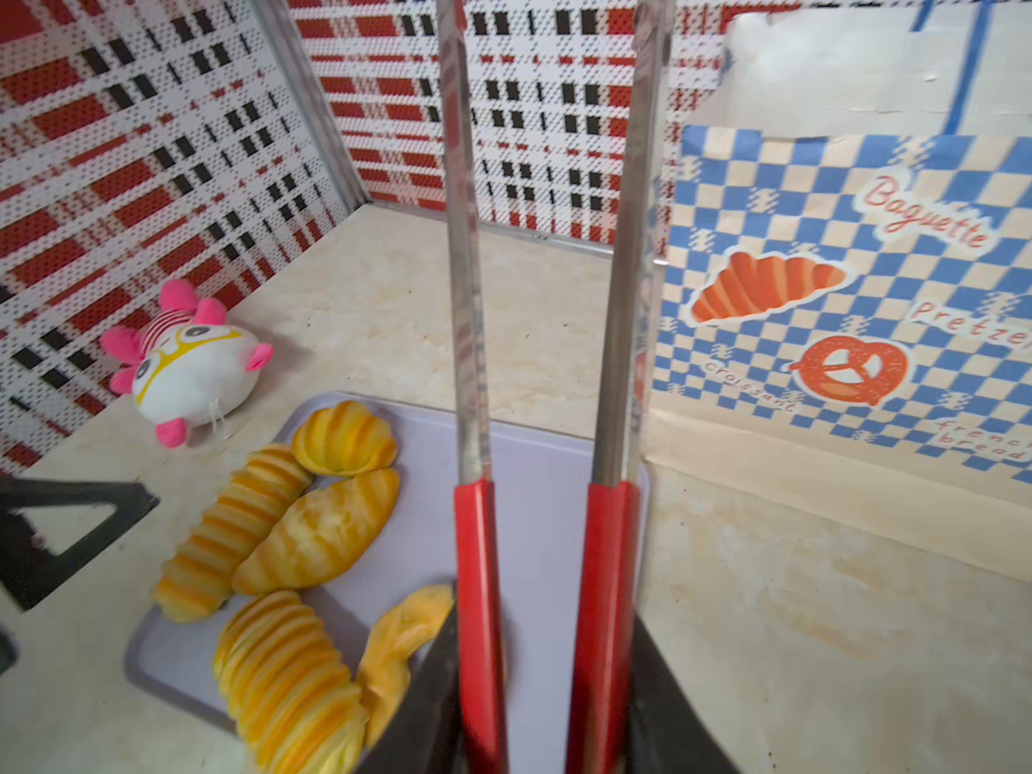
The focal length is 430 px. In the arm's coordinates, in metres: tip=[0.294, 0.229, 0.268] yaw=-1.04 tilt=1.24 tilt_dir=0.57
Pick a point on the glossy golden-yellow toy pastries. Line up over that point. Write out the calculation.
Glossy golden-yellow toy pastries: at (320, 529)
Going straight down, the gripper lands at: (535, 625)
Gap right in the picture ≈ -0.196 m
Gap up in the picture ≈ 0.132 m
Picture right, in the arm's axes = (cos(yaw), sin(yaw)) = (cos(-1.04), sin(-1.04)) = (0.506, -0.862)
Picture up, in the arm's axes = (-sin(yaw), cos(yaw)) = (0.862, 0.506)
Move = gap right × picture right + gap up × picture up = -0.196 × (0.506, -0.862) + 0.132 × (0.862, 0.506) = (0.015, 0.236) m
Target = tip + move = (0.294, 0.229) + (0.015, 0.236) = (0.309, 0.465) m
Distance to move = √(0.015² + 0.236²) = 0.236 m
Lined up to begin with (within 0.02 m)? 0.236 ≥ 0.02, so no
